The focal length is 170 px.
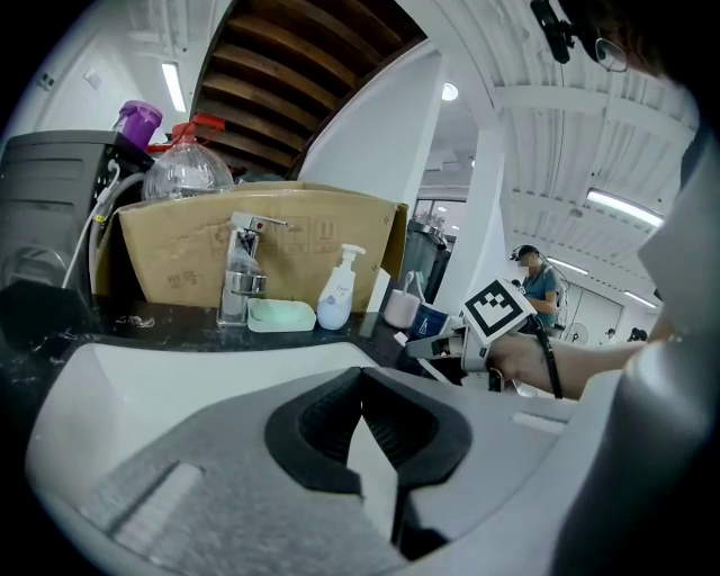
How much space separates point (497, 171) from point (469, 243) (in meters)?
0.72

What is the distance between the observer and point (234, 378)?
6.04 inches

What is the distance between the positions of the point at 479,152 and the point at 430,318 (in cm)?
181.5

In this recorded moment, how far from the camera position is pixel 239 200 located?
21.4 centimetres

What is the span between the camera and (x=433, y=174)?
389.1 centimetres

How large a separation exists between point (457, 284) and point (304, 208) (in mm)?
1357

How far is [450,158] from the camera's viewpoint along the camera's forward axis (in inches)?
123.31

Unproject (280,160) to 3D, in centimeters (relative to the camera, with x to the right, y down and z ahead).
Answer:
(-83.5, -134.0, 146.2)

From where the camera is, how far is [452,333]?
0.683 ft

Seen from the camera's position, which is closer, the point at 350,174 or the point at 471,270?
the point at 350,174

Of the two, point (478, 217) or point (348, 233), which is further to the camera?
point (478, 217)

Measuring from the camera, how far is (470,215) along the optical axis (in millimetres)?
1226

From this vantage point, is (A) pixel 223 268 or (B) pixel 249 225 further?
(A) pixel 223 268

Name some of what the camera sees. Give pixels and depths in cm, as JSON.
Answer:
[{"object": "faucet", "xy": [243, 270], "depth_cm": 14.2}, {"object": "green soap dish", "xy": [281, 315], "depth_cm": 27.5}, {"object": "white pump bottle", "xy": [334, 296], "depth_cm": 31.2}]

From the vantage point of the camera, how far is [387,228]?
1.263ft

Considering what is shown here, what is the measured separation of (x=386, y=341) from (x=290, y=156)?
81.68 inches

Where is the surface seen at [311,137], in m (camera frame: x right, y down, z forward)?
(-0.481, -1.479, 1.334)

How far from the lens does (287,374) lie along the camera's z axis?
195 mm
